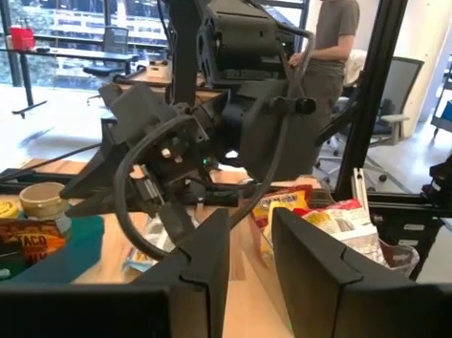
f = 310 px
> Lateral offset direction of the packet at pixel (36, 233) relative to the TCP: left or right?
left
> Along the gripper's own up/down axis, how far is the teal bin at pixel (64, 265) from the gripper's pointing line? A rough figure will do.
down by 206 mm
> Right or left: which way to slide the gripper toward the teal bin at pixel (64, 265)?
left
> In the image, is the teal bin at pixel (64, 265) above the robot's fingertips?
no
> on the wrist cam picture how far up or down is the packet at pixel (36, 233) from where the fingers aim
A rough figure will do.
down by 150 mm
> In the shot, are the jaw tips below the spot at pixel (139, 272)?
no
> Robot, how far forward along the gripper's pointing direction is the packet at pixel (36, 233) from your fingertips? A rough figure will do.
234 mm
